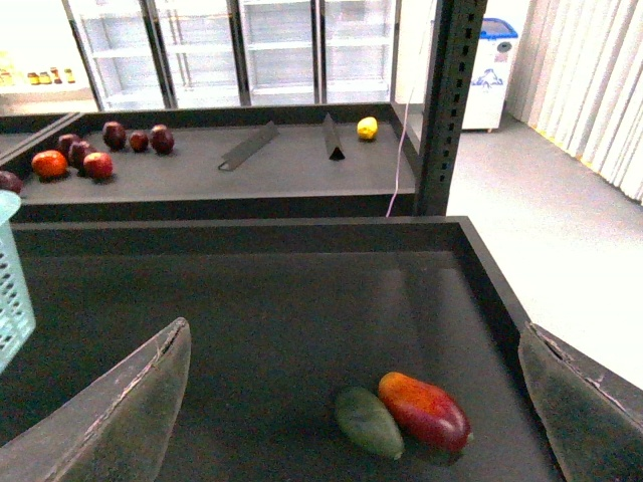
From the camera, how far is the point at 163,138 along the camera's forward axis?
3.841 feet

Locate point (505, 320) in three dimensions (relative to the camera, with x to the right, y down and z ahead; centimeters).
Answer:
(26.0, 10.6, 56.2)

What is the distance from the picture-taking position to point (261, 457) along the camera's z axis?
472mm

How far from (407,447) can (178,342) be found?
1.443 ft

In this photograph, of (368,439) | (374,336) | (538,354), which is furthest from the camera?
(374,336)

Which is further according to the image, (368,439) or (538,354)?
(368,439)

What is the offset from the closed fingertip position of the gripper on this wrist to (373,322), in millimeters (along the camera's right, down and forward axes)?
(78, 106, 568)

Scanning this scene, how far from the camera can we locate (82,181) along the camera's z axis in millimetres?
1064

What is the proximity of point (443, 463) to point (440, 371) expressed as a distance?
138 mm

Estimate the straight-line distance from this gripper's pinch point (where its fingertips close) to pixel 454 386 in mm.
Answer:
489

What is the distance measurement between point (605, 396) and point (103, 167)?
3.931 ft

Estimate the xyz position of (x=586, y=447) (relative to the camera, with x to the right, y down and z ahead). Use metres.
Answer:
(0.052, 0.040, 0.078)

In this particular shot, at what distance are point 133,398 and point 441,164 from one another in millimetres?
734

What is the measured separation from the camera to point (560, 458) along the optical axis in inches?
3.39

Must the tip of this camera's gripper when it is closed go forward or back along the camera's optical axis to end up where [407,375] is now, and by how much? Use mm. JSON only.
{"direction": "forward", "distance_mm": 449}

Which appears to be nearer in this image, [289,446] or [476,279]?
[289,446]

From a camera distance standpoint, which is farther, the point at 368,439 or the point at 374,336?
the point at 374,336

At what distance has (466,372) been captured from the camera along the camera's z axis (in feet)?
1.81

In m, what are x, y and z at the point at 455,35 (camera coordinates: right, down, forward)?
(0.209, -0.329, 0.621)

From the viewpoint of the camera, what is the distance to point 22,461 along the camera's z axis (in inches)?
2.29

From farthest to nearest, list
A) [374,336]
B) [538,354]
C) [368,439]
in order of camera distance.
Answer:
[374,336], [368,439], [538,354]

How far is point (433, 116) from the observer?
709 mm

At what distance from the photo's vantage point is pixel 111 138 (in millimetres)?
1208

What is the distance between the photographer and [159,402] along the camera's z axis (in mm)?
82

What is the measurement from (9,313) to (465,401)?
22.09 inches

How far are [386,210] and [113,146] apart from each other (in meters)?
0.89

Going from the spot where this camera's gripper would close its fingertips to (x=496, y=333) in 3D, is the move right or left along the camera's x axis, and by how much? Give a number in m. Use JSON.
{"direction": "right", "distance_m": 0.256}
